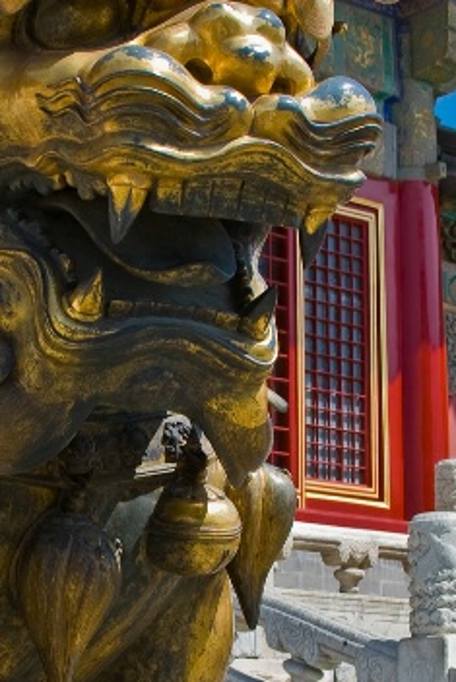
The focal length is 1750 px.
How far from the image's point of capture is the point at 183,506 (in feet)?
6.11

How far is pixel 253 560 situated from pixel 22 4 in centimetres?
68

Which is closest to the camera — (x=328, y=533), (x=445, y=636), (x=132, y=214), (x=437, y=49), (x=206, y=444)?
(x=132, y=214)

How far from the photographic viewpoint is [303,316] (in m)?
11.0

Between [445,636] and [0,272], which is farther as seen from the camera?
[445,636]

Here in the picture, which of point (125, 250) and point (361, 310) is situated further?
point (361, 310)

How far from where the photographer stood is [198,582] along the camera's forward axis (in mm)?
1999

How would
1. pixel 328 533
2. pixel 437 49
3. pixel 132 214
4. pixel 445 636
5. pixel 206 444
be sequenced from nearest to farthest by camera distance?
1. pixel 132 214
2. pixel 206 444
3. pixel 445 636
4. pixel 328 533
5. pixel 437 49

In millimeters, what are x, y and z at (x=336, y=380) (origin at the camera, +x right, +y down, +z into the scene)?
(693, 256, 11255)

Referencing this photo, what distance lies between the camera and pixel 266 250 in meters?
10.6

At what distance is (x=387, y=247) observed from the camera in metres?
11.4

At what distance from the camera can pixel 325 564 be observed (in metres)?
9.54

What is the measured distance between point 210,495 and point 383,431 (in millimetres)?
9365

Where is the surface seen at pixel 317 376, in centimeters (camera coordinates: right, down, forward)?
(56, 23, 1116)

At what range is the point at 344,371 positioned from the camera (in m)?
11.3

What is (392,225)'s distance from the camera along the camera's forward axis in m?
11.5

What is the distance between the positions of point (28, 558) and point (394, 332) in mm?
9797

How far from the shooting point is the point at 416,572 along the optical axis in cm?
702

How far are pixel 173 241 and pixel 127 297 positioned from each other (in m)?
0.08

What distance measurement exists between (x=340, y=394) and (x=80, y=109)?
9658 mm

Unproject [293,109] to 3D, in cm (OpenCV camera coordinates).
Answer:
(6, -21, 162)

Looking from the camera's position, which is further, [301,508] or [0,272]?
[301,508]

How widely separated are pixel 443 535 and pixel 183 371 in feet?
18.5
